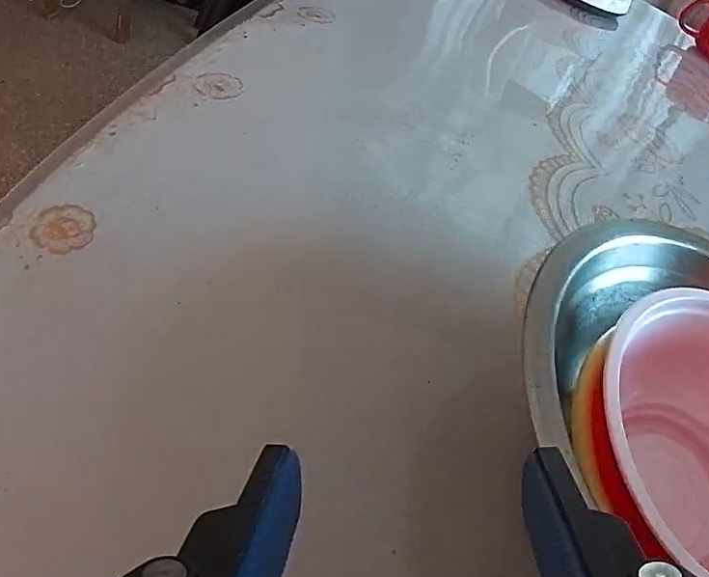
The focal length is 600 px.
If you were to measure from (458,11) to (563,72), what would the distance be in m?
0.101

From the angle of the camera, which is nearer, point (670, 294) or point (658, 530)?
point (658, 530)

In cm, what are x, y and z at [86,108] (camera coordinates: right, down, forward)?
(-75.5, -49.9, 148.3)

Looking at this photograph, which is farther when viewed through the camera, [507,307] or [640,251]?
[507,307]

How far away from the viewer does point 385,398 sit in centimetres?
19.7

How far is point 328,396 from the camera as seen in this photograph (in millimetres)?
192

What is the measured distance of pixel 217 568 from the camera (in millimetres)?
79

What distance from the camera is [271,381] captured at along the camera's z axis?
190 mm

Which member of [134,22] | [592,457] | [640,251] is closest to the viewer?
[592,457]

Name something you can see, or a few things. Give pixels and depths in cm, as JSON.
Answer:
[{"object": "steel bowl", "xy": [543, 305], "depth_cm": 16.4}]

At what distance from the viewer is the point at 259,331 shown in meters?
0.201

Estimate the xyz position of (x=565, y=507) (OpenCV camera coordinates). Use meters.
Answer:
(0.035, 0.037, 0.091)

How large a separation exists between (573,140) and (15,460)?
0.342 m

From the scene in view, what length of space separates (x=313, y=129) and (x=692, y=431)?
0.711ft

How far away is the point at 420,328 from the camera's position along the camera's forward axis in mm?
219

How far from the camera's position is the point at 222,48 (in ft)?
1.029

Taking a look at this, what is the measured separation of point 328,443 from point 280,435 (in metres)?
0.015

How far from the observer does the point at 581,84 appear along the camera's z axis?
41.5cm
